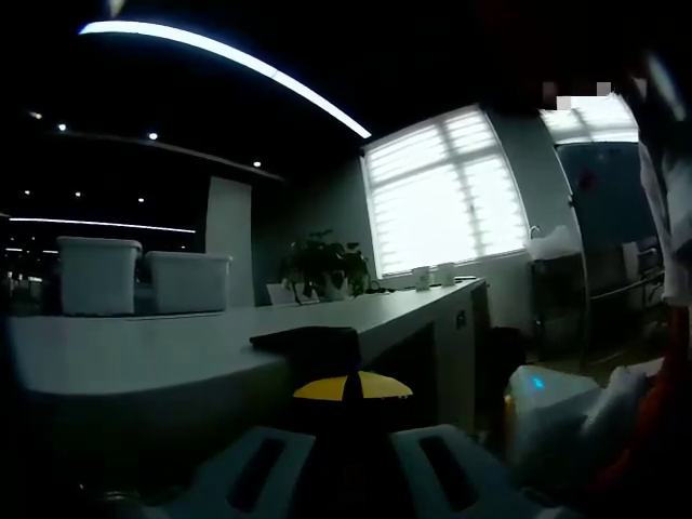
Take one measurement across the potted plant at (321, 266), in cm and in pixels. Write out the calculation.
True size: about 40.0 cm
Edge pixels: (280, 271), (367, 261)
Size in pixels = sqrt((367 - 280)^2 + (271 - 261)^2) = 88 px
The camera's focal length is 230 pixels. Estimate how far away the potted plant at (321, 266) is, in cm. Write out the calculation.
Distance from the camera = focal length * true size / size in pixels = 230 * 40.0 / 88 = 104.5 cm
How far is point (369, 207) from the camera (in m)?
2.82
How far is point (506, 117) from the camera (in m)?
1.73
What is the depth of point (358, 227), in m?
2.90
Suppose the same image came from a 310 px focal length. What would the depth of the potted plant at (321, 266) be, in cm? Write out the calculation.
Distance from the camera = focal length * true size / size in pixels = 310 * 40.0 / 88 = 140.9 cm
